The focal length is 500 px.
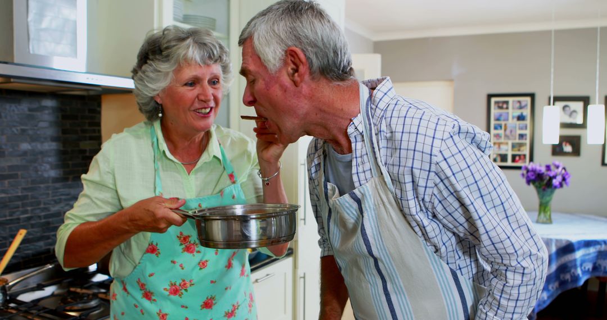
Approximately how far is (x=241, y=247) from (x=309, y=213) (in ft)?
5.82

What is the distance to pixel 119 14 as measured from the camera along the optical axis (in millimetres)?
2287

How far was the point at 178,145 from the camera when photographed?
5.17 ft

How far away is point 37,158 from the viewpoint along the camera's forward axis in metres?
2.19

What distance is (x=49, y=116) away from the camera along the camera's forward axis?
2.23 m

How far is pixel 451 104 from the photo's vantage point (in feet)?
20.9

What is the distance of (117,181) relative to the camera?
1.43 metres

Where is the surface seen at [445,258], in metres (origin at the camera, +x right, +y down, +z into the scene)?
(0.31, 0.22, 1.08)

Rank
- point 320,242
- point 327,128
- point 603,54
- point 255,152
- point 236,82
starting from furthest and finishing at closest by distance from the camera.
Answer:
point 603,54 > point 236,82 > point 255,152 > point 320,242 > point 327,128

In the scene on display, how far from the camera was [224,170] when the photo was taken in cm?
162

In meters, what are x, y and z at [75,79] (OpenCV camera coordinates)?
(-0.82, -0.29, 1.78)

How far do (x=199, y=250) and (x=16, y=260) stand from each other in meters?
1.09

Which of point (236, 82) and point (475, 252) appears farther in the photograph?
point (236, 82)

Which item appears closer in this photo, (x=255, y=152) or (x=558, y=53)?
(x=255, y=152)

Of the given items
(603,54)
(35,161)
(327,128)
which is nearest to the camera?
(327,128)

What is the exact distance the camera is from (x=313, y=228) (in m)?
3.00

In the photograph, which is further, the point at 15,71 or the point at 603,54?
the point at 603,54

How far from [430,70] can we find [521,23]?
1163 millimetres

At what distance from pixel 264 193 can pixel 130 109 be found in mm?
1087

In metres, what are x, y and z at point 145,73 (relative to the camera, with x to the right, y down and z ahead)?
(-0.49, -0.27, 1.54)

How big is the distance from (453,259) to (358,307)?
0.96 ft

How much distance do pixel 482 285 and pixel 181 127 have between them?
975 mm

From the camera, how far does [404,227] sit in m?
1.06
